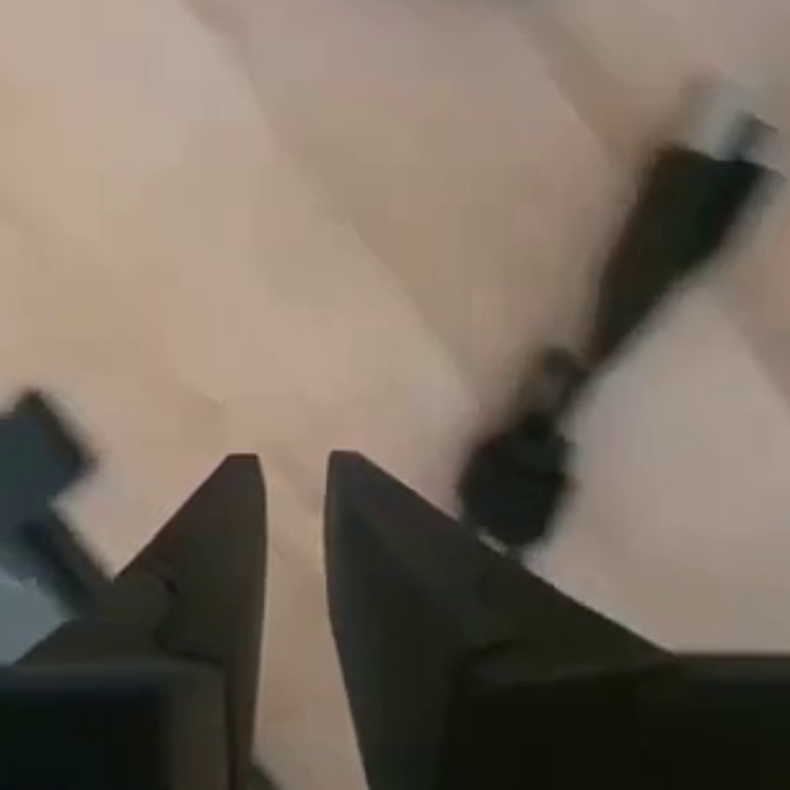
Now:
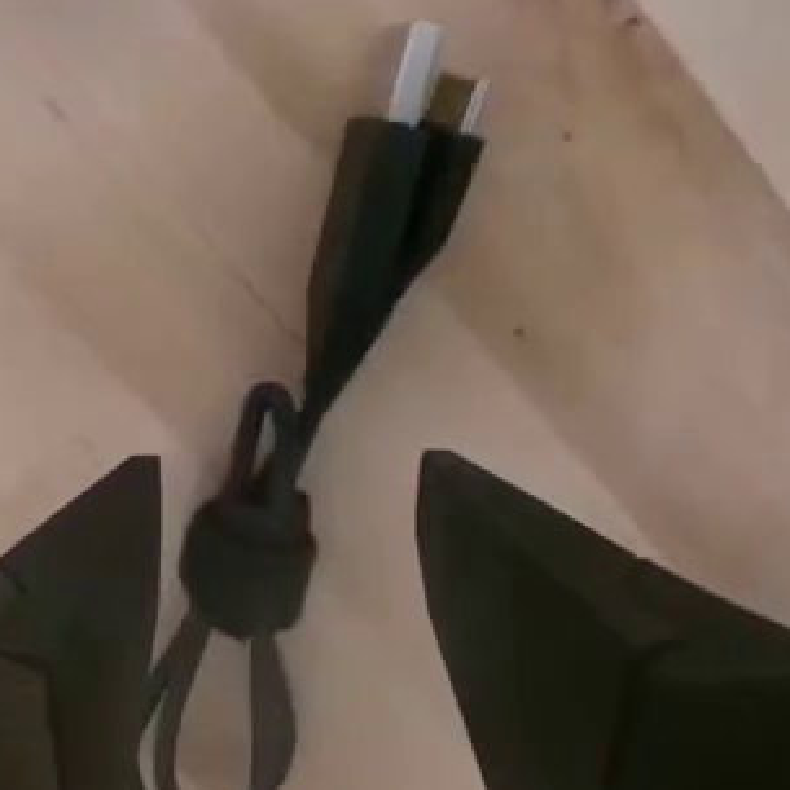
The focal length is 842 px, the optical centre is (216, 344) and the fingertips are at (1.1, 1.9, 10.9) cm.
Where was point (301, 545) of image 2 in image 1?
[554, 481]
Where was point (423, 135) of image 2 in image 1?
[724, 168]
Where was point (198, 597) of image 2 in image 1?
[469, 508]
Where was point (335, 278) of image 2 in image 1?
[623, 272]
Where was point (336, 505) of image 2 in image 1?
[592, 454]
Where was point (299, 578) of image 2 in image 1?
[547, 507]
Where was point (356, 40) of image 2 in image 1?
[673, 82]
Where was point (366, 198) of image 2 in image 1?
[664, 212]
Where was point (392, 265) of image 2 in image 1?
[675, 267]
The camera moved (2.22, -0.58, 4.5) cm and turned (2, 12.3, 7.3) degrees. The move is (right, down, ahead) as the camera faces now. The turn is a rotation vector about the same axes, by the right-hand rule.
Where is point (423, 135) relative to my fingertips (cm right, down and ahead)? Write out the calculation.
Same point in image 1: (724, 168)
Lens distortion: too large to triangulate
Estimated depth ≈ 11.6 cm
Right of the camera = (x - centre x) × depth / focal length = (423 - 216) × 11.6 / 842 = 2.9 cm
Down from the camera = (y - centre y) × depth / focal length = (135 - 344) × 11.6 / 842 = -2.9 cm
Offset = (right, down, depth) - fingertips = (2.9, -2.9, 11.6) - (1.1, 1.9, 10.9) = (1.8, -4.8, 0.7) cm
Is that point where the fingertips would close? no
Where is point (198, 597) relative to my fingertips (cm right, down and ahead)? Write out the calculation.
Same point in image 1: (469, 508)
Lens distortion: small
Corrected for the turn = (469, 508) rotated by (-2, -12.3, -7.3) degrees = (302, 510)
Disparity in x = 302 - 198 = 104 px
Pixels from centre = 302 - 216 = 86 px
Depth = (focal length × move right - pixels from centre × move ahead) / disparity = (842 × 2.22 - 86 × 4.5) / 104 = (1869.24 - 387) / 104 = 1482.24 / 104 = 14.3 cm
Right of the camera = (x - centre x) × depth / focal length = (198 - 216) × 14.3 / 842 = -0.3 cm
Down from the camera = (y - centre y) × depth / focal length = (597 - 344) × 14.3 / 842 = 4.3 cm
Offset = (right, down, depth) - fingertips = (-0.3, 4.3, 14.3) - (1.1, 1.9, 10.9) = (-1.4, 2.4, 3.4) cm
Is that point where the fingertips would close? no
